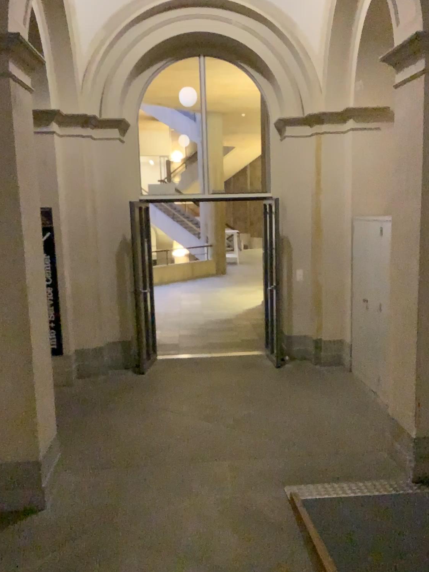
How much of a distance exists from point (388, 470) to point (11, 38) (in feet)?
13.1

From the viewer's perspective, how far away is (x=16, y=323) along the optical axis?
4.15 m

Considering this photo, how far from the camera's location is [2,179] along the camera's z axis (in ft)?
13.2

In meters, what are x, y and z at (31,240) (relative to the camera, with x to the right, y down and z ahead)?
(-1.23, -0.31, 4.19)

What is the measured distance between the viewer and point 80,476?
4689 millimetres

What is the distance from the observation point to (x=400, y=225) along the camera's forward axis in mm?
4403

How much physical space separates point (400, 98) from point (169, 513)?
326cm

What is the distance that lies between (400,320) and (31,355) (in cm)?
263

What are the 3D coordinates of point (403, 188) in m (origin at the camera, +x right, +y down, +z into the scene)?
(1.34, -0.69, 4.33)

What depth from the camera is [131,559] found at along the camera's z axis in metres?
3.58

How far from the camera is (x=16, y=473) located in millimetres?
4224

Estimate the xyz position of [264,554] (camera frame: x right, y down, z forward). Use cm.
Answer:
(29, 158, 358)

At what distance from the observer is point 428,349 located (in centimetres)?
431

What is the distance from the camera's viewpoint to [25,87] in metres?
4.13

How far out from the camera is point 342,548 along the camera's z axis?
3.45 meters

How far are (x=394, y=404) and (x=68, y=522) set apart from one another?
255 cm
